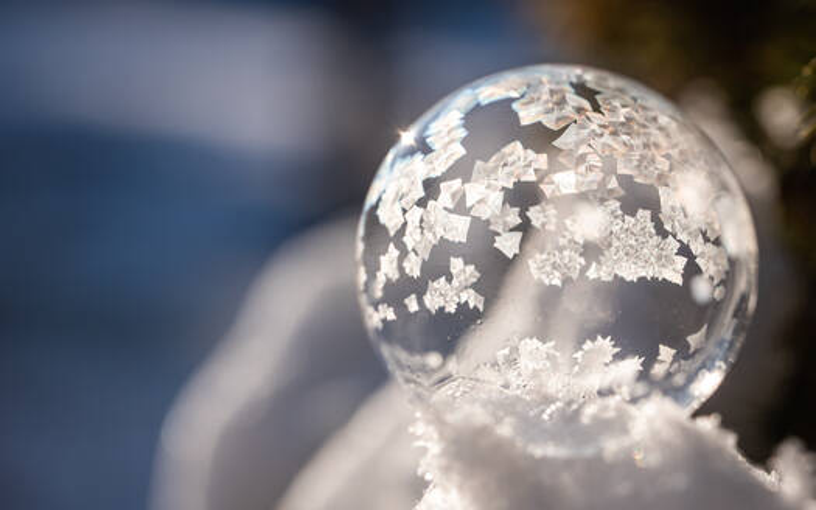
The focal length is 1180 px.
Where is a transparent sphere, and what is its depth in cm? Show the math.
Pixel: (557, 246)
Endpoints: (361, 227), (756, 261)
Size in the image = √((756 - 361)² + (261 - 227)²) = 396 px
True size ≈ 5.0 cm
Distance from the camera = focal length · true size / size in the image = 1180 · 5.0 / 396 = 14.9 cm
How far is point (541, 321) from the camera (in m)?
0.147
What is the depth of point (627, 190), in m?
0.146
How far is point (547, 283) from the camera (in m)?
0.147
